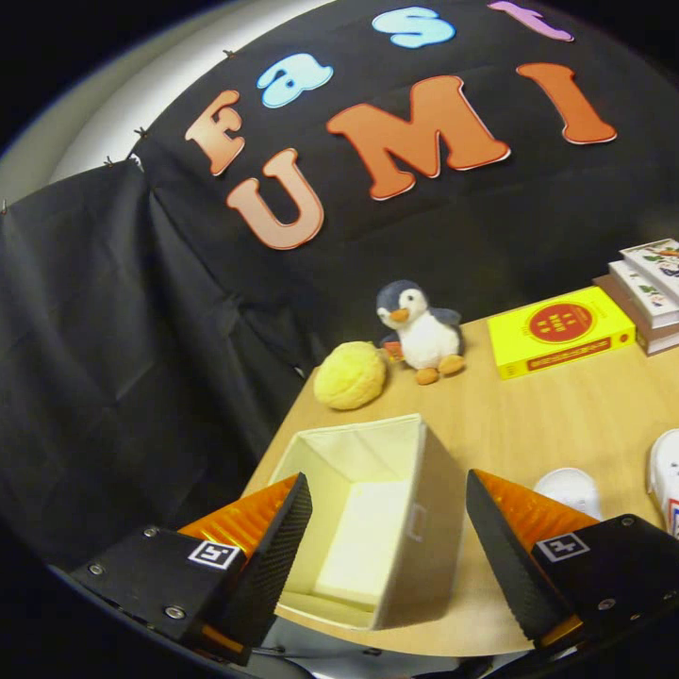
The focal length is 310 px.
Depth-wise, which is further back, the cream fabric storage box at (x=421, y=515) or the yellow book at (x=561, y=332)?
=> The yellow book sits farther back.
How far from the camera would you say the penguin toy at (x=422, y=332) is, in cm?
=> Somewhere near 59.6cm.
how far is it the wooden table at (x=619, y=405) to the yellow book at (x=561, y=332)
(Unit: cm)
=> About 19.9cm, straight-line.
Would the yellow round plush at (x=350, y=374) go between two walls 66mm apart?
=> Nope.
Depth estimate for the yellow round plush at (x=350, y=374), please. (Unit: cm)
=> 61.9cm, roughly.
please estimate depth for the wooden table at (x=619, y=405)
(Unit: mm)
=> Approximately 345mm.
